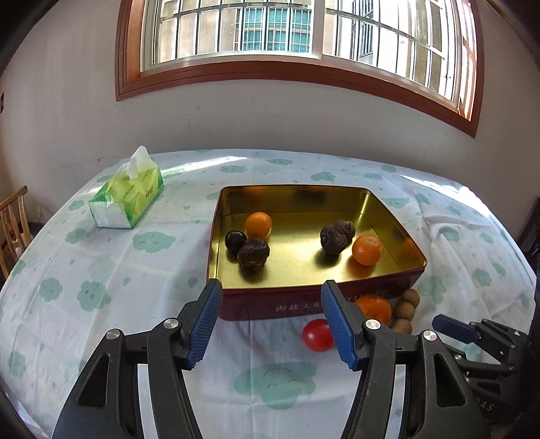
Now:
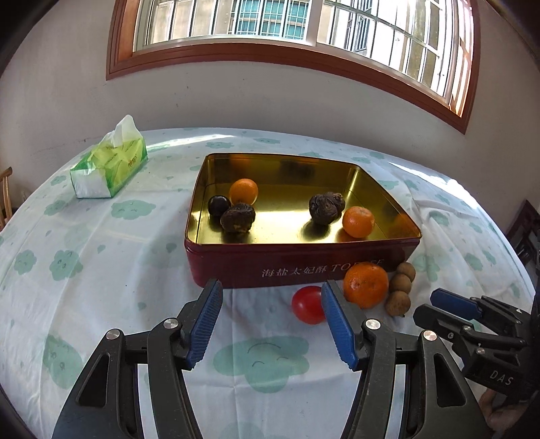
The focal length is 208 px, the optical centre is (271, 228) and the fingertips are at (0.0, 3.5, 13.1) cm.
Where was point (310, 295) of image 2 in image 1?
[319, 327]
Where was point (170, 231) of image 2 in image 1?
[191, 266]
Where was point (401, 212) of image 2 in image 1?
[408, 237]
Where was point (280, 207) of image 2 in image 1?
[293, 238]
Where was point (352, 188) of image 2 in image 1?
[363, 211]
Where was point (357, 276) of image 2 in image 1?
[361, 307]
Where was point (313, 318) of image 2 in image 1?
[321, 347]
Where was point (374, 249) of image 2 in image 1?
[379, 282]
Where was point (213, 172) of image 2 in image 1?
[228, 203]
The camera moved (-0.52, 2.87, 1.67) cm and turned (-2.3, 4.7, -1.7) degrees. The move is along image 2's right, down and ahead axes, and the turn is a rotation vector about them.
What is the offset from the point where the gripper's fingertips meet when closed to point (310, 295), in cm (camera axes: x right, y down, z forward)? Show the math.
In image 1: (319, 327)
Lens distortion: too large to triangulate
Estimated depth ~ 14.5 cm
Right of the camera ~ 2.8 cm
Down from the camera ~ 4.9 cm
Offset = (right, down, depth) - fingertips = (2.8, 4.9, 14.5) - (0.0, 3.5, 13.1) = (2.8, 1.4, 1.4) cm
Between the fingers? maybe
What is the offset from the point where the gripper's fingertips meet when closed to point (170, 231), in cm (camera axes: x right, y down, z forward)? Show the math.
In image 1: (191, 266)
Lens distortion: too large to triangulate
Estimated depth ~ 21.0 cm
Right of the camera ~ -11.0 cm
Down from the camera ~ 0.3 cm
Offset = (right, down, depth) - fingertips = (-11.0, 0.3, 21.0) - (0.0, 3.5, 13.1) = (-11.0, -3.2, 7.9) cm
Between the fingers? no
